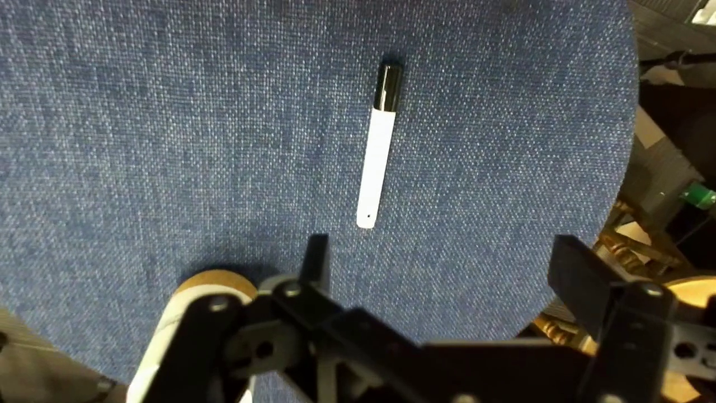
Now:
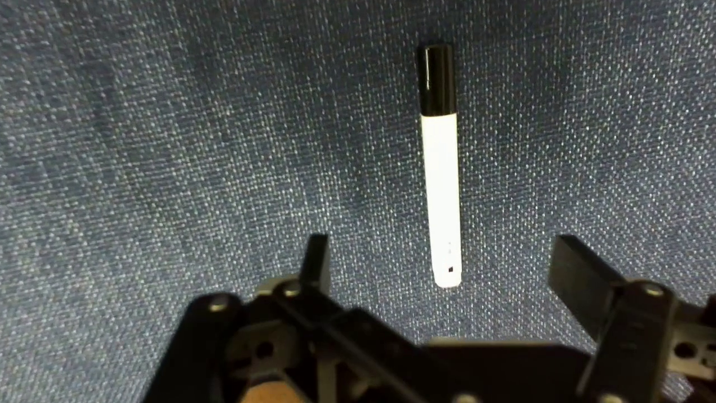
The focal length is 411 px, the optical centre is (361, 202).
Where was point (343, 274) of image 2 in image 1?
[294, 203]
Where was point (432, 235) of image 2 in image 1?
[361, 190]
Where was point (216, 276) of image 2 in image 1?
[202, 183]
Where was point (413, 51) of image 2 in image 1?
[378, 63]
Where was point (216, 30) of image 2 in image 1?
[249, 13]
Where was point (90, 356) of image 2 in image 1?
[89, 220]
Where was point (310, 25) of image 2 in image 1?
[313, 27]
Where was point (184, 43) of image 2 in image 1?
[224, 15]
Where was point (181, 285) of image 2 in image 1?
[175, 183]
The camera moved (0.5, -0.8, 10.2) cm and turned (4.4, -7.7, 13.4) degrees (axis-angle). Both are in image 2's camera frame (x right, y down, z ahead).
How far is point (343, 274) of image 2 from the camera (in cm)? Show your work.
Same point in image 1: (294, 203)
Lens distortion: small
Corrected for the turn = (294, 203) rotated by (-4.4, 7.7, -13.4) degrees = (355, 243)
Parallax in y = 243 - 274 = -31 px
Pixels from centre = 243 - 202 = 41 px
Depth = (focal length · move down - pixels from centre · move ahead) / parallax = (411 · (-0.8) - 41 · 10.2) / (-31) = (-328.8 - 418.2) / (-31) = -747 / (-31) = 24.1 cm
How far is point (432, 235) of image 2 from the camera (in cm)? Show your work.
Same point in image 1: (361, 190)
Lens distortion: small
Corrected for the turn = (361, 190) rotated by (-4.4, 7.7, -13.4) degrees = (417, 215)
Parallax in y = 215 - 235 = -20 px
Pixels from centre = 215 - 202 = 13 px
Depth = (focal length · move down - pixels from centre · move ahead) / parallax = (411 · (-0.8) - 13 · 10.2) / (-20) = (-328.8 - 132.6) / (-20) = -461.4 / (-20) = 23.1 cm
